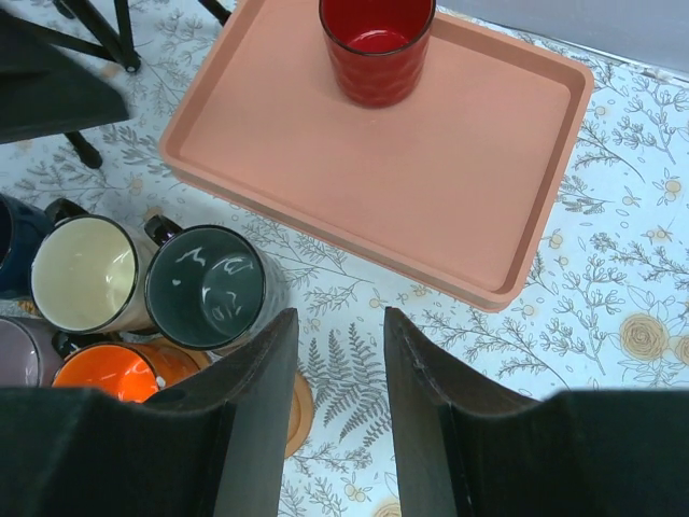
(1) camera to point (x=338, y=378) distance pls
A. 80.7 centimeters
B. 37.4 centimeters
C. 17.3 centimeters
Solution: B
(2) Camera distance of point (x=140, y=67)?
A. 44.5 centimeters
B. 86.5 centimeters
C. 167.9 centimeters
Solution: A
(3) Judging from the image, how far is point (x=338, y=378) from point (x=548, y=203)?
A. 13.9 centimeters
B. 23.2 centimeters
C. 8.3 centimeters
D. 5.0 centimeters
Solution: B
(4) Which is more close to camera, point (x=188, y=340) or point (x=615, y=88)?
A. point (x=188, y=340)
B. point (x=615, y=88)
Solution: A
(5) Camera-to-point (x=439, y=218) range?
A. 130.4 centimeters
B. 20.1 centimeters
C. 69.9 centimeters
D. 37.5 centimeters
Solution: D
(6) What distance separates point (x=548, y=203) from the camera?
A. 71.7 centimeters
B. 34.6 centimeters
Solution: B
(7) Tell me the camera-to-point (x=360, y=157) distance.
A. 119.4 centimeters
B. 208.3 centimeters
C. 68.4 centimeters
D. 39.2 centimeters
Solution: D
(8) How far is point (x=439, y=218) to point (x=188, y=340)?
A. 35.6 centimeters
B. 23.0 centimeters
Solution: B
